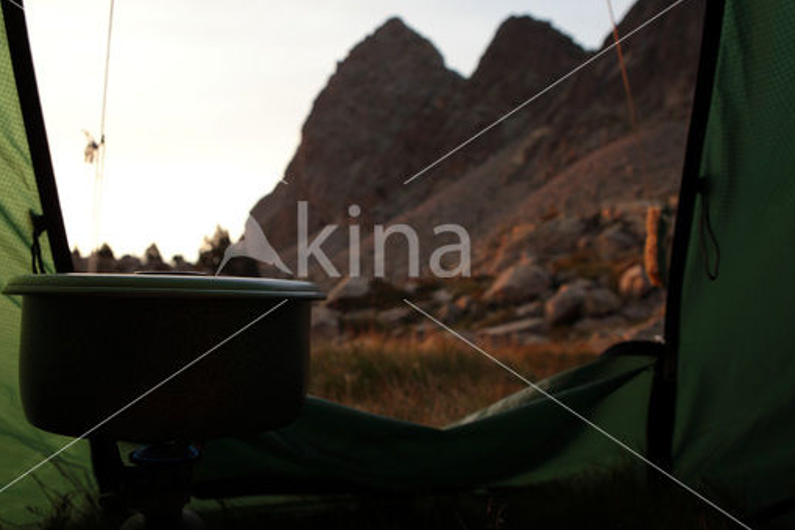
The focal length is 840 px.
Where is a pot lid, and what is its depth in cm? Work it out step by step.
Position in the image: (166, 286)
Edge pixels: (7, 286), (325, 295)
Span in the image = sqrt((325 - 7)^2 + (295 - 286)^2) = 318 px
Real span ≈ 19.0 cm
Depth = focal length * real span / span in the image = 840 * 19.0 / 318 = 50.2 cm
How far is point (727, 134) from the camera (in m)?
0.621
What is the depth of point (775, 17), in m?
0.596
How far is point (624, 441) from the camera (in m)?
0.670
